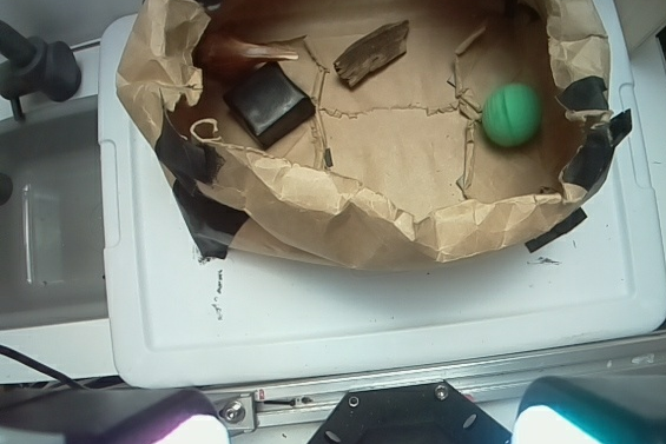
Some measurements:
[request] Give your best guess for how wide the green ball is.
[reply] Best guess: 1.5 in.
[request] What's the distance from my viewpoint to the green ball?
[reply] It's about 10.1 in away.
